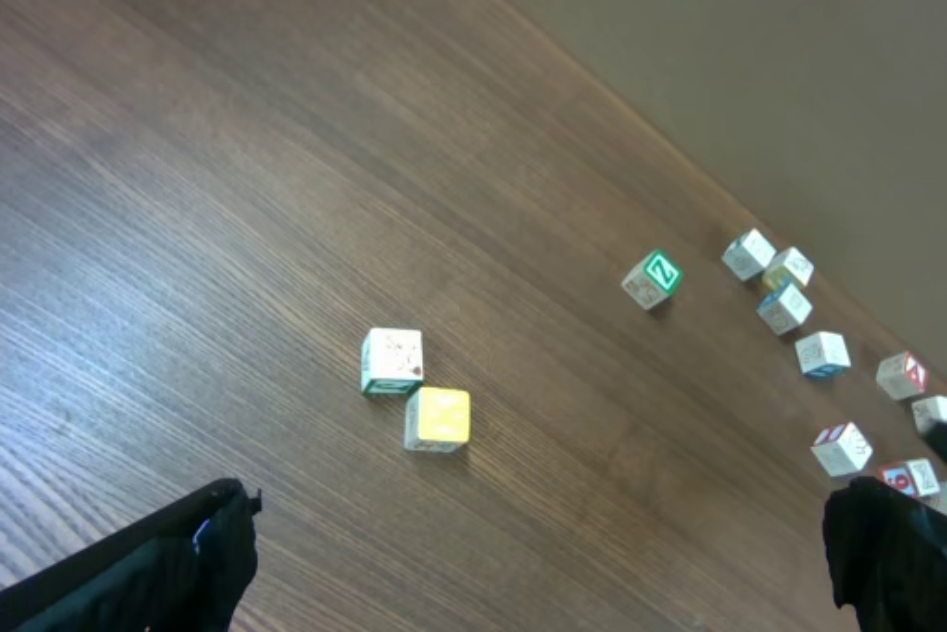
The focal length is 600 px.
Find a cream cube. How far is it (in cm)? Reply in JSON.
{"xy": [842, 449], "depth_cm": 47.8}
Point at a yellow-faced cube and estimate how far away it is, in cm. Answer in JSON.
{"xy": [440, 406], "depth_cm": 34.0}
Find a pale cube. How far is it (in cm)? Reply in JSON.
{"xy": [390, 356], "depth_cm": 33.8}
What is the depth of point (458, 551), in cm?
34.1
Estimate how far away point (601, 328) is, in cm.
45.4
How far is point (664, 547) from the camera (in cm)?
40.1
